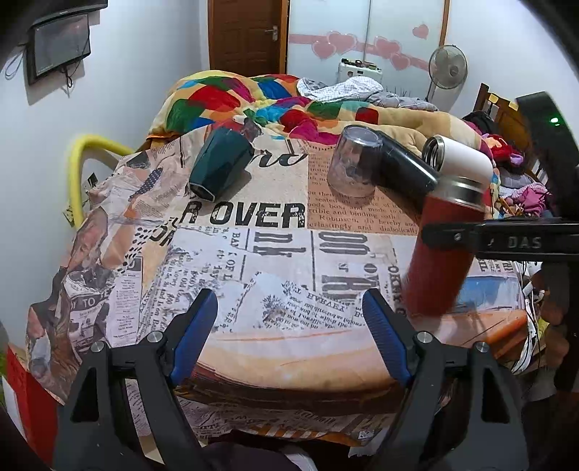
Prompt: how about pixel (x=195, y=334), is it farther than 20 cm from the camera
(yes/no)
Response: no

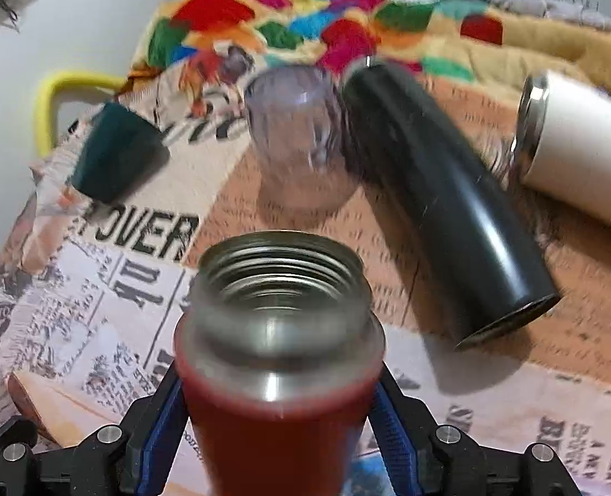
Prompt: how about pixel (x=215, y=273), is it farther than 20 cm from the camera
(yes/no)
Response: no

